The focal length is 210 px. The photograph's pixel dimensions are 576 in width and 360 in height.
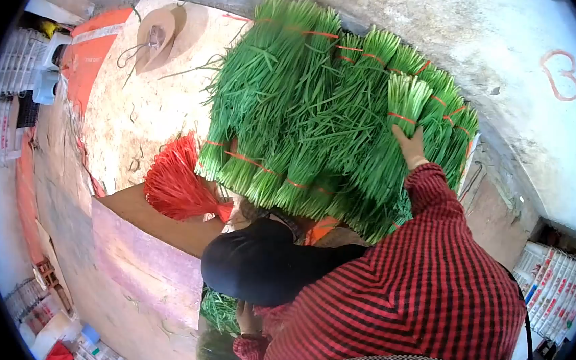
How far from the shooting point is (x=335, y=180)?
2.098 ft

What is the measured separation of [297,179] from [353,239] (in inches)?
9.74

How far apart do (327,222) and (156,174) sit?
0.680m

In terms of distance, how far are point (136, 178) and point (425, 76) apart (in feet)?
3.840

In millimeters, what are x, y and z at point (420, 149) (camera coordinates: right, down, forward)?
(351, -79, 469)

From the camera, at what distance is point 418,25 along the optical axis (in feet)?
1.222

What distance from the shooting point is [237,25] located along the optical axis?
2.018 ft

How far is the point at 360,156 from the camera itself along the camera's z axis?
0.567 m

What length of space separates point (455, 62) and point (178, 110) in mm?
989

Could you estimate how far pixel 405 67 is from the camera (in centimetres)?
50.7

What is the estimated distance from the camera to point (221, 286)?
1.096 ft

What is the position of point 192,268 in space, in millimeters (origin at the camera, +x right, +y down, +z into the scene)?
(-243, 224, 453)

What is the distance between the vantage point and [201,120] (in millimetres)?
695

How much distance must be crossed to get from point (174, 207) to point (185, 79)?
48.6 cm

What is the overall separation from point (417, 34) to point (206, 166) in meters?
0.794

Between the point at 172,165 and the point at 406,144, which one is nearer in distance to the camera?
the point at 406,144

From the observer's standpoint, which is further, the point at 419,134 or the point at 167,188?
the point at 167,188

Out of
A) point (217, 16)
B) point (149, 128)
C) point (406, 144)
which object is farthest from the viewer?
point (149, 128)

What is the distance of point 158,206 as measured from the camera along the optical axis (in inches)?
26.40

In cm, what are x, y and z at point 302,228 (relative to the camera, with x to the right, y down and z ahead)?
(5.0, 17.1, 72.0)

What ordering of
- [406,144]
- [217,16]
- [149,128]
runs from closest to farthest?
[406,144] < [217,16] < [149,128]

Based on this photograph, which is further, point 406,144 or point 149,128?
point 149,128

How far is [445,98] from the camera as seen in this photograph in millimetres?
499
